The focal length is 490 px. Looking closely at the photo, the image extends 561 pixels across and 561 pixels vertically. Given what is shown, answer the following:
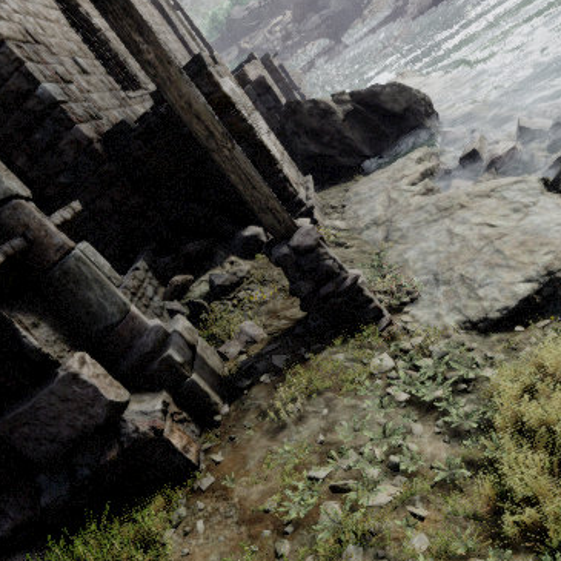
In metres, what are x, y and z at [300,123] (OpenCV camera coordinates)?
(0.55, -3.96, 12.85)

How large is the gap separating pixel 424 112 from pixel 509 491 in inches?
444

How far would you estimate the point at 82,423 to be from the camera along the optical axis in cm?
416

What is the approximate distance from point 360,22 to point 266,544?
4547cm

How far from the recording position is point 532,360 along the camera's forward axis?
3877 millimetres

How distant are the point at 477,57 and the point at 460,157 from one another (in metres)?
12.5

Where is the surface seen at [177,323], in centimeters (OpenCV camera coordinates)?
(-107, 47, 522)

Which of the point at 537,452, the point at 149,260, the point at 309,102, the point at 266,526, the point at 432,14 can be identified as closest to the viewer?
the point at 537,452

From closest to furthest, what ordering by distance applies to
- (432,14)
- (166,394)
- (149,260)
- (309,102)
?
(166,394) < (149,260) < (309,102) < (432,14)

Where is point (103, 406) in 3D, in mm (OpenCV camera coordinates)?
(-1466, 1065, 4123)

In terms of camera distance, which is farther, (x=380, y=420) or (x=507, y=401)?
(x=380, y=420)

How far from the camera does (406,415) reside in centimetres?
388

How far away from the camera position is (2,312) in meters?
3.87

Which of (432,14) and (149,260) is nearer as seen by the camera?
(149,260)

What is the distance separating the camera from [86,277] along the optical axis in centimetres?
462

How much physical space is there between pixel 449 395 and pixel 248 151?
5.94 m

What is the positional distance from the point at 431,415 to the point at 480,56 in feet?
64.0

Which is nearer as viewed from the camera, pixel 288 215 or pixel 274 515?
pixel 274 515

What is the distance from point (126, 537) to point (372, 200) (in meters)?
7.62

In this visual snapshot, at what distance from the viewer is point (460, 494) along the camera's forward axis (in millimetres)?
3117

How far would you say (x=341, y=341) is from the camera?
518 centimetres

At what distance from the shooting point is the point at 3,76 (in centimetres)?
802

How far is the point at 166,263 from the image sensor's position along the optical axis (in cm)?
822
